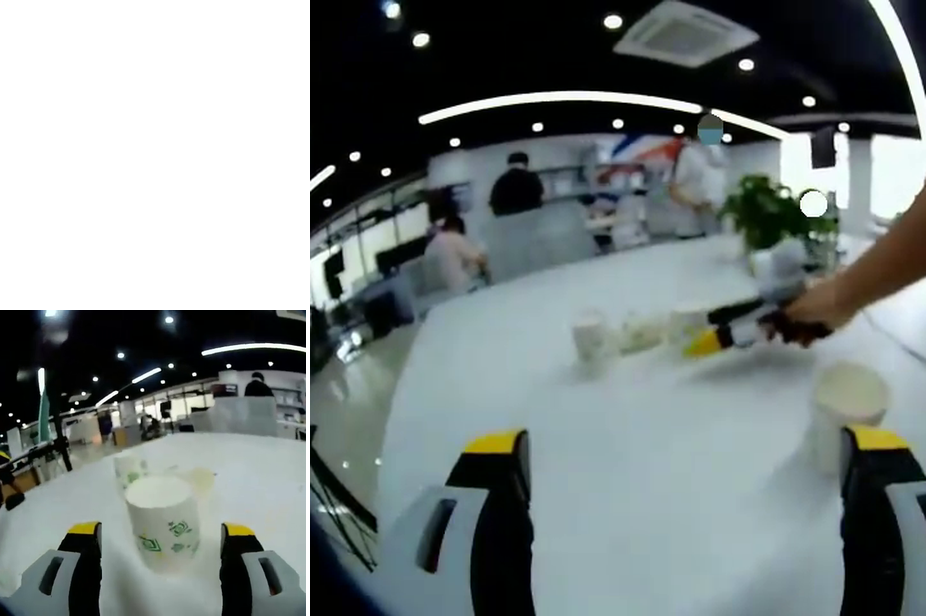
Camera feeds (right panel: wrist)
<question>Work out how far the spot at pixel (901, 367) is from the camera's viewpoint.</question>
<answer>0.243 m</answer>
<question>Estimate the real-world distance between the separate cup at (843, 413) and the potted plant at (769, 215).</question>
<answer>0.660 m</answer>
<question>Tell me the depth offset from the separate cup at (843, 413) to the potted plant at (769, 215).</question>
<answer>0.510 m</answer>
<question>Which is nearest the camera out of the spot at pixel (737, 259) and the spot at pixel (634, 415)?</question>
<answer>the spot at pixel (634, 415)</answer>
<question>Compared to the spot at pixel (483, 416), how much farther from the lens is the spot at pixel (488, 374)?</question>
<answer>0.099 m</answer>
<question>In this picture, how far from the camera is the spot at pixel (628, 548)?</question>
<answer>0.158 m</answer>
